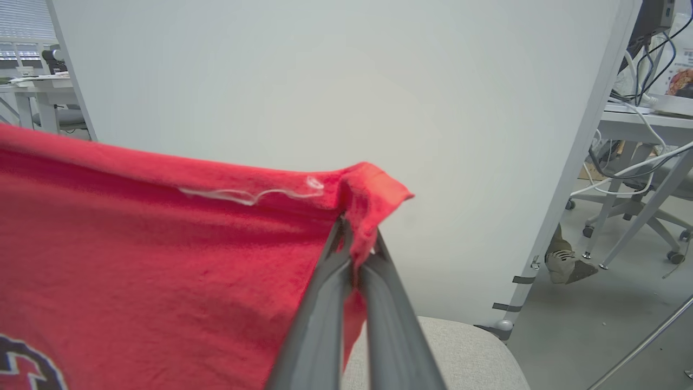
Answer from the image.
**Pixel (540, 305) closer than 2600 millimetres to the lens? Yes or no?**
Yes

**distance from pixel (540, 305) to pixel (430, 66), in mm?**
1213 millimetres

**How far into the scene is pixel (379, 68), counting from the camera, in mm?**
506 millimetres

**So how far is pixel (522, 211) from pixel (344, 25), in mm?**
516 millimetres

**Estimate depth: pixel (430, 66). I need it in mm.**
483 millimetres

